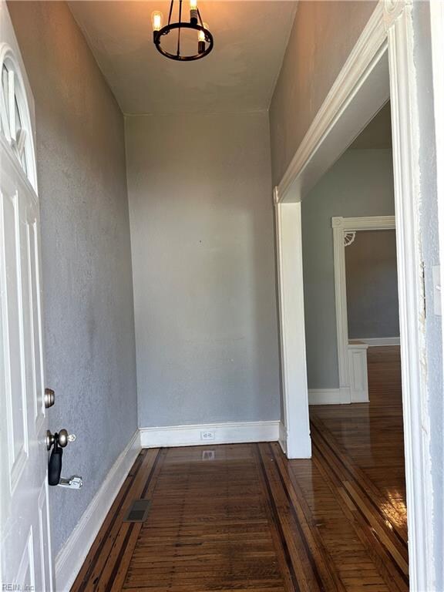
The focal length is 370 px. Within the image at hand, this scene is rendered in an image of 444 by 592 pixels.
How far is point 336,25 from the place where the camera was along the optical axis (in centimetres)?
147

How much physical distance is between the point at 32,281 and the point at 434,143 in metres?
1.09

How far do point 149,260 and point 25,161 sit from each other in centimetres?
224

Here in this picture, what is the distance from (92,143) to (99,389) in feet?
5.16

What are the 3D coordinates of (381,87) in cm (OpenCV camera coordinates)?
(55, -72, 128)

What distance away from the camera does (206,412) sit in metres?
3.38

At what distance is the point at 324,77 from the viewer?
64.2 inches

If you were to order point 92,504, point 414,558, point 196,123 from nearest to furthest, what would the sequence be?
point 414,558 < point 92,504 < point 196,123

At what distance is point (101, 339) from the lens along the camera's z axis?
7.83 feet

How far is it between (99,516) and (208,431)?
132 cm

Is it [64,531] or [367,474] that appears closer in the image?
[64,531]

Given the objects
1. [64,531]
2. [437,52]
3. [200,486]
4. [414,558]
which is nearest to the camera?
[437,52]

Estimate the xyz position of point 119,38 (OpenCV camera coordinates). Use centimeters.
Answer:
(-65, -162, 233)

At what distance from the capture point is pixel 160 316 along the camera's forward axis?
133 inches

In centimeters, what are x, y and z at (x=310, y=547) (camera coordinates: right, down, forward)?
(46, 131, 192)

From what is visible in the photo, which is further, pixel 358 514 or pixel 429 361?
pixel 358 514

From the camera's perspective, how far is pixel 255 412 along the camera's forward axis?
11.1ft

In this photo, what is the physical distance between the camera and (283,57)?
2557 millimetres

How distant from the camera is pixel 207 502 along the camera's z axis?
241 centimetres

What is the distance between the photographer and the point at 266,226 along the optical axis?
11.1ft

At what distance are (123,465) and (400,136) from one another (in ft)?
9.03

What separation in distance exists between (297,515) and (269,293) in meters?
1.79

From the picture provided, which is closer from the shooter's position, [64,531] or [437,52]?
[437,52]
